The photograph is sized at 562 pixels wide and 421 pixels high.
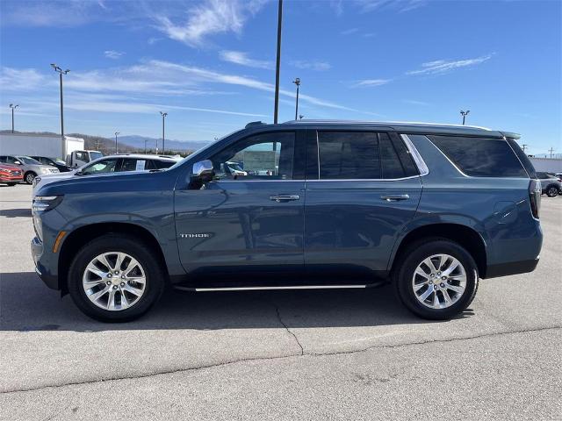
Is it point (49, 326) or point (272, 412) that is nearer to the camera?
point (272, 412)

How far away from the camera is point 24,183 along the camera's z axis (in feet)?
77.4

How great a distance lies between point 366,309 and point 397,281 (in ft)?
1.82

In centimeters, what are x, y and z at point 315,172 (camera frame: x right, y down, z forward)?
(34, -37, 411)

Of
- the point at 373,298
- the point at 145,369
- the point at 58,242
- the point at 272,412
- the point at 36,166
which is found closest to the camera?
the point at 272,412

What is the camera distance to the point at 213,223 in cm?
395

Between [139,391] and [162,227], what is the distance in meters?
1.51

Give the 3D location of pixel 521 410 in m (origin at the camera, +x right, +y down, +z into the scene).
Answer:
(1.55, 1.29, 2.72)

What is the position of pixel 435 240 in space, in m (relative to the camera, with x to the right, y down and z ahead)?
(1.54, 0.30, 4.19)

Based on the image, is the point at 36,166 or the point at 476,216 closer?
the point at 476,216

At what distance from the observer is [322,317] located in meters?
4.32

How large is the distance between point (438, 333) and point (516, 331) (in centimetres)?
78

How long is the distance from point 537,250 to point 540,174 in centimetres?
2943

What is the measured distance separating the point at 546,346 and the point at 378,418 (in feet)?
6.65

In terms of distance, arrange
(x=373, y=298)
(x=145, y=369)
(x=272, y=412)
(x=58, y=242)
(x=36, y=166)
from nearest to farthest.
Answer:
(x=272, y=412), (x=145, y=369), (x=58, y=242), (x=373, y=298), (x=36, y=166)

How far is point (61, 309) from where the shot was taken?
4402mm

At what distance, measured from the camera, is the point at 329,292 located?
5.08m

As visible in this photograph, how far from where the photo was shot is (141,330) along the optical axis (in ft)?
12.8

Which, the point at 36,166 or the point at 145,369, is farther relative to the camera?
the point at 36,166

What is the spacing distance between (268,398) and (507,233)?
290 cm

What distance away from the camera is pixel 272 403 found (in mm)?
2758

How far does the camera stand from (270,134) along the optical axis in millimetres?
4168

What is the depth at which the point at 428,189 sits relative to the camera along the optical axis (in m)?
4.12
